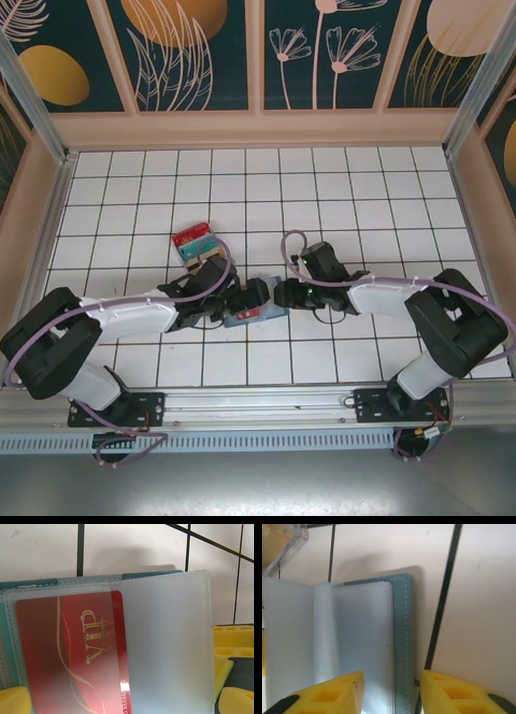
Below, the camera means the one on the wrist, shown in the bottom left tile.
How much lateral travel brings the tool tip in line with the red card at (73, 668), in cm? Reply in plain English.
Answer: The left-right offset of the red card at (73, 668) with respect to the end effector is 2.5 cm left.
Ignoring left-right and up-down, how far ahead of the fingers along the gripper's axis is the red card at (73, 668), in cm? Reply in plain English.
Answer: In the pointing direction, the distance still to close between the jaws and the red card at (73, 668) is 0.7 cm.
